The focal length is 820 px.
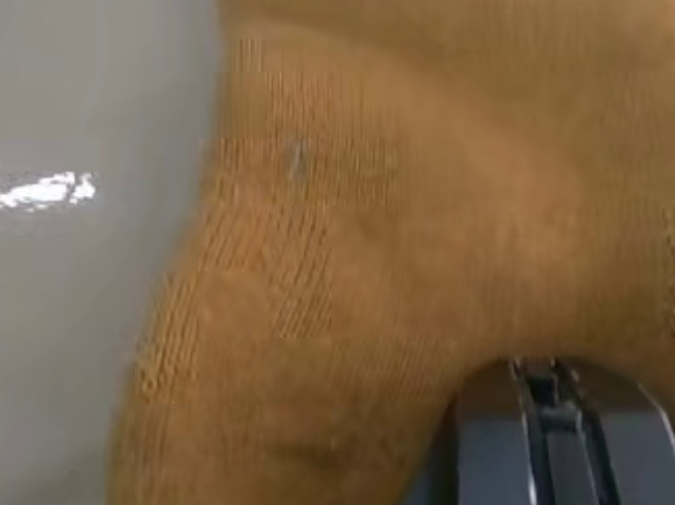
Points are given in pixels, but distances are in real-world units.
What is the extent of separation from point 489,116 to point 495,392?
4.3cm

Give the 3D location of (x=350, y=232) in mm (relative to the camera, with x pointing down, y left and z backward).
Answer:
(-2, -2, -101)

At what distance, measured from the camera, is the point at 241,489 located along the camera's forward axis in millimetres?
87

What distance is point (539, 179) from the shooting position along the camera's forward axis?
0.105 metres

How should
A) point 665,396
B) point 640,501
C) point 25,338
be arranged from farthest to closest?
point 25,338 > point 665,396 > point 640,501

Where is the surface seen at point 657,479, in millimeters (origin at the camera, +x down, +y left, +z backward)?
(19, -27, -64)

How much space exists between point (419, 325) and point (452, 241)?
12 mm

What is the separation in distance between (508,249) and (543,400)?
2.1 centimetres

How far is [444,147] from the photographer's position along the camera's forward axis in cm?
10.8

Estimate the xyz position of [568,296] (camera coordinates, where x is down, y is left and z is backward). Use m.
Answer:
(0.005, -0.027, -0.095)

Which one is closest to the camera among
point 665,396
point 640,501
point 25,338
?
point 640,501

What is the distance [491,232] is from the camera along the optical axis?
0.101 m

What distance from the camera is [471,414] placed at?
7.9cm

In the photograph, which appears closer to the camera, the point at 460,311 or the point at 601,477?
the point at 601,477

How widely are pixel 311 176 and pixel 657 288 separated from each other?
4.4 centimetres

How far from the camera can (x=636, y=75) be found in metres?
0.110

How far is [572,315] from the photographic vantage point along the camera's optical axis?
94mm

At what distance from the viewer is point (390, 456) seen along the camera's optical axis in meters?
0.091

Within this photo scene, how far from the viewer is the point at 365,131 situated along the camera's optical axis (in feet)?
0.355

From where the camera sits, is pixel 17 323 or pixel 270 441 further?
pixel 17 323

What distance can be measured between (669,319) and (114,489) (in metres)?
0.064

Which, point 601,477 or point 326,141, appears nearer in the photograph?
point 601,477
